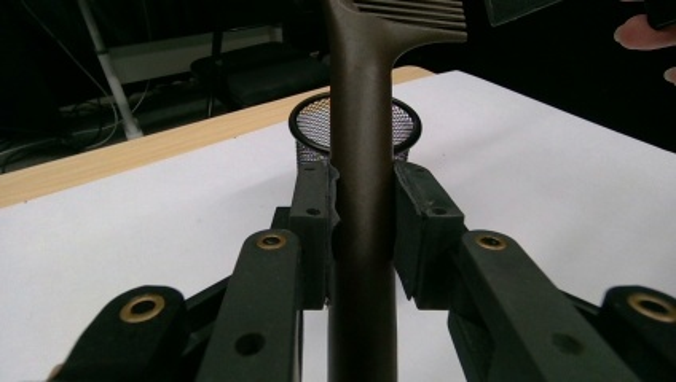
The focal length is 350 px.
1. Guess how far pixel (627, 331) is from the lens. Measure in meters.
0.055
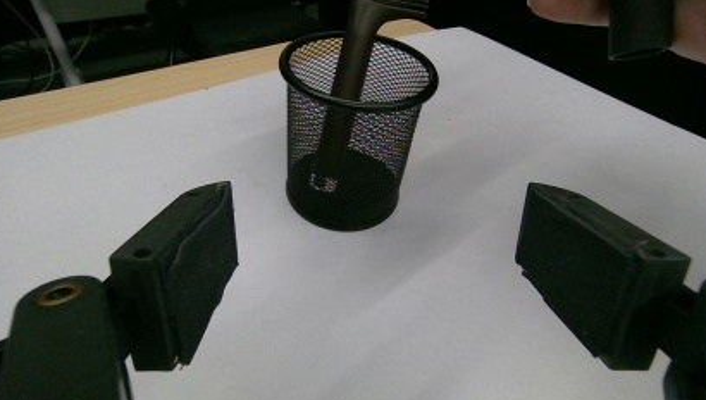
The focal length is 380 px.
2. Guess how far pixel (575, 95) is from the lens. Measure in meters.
0.435
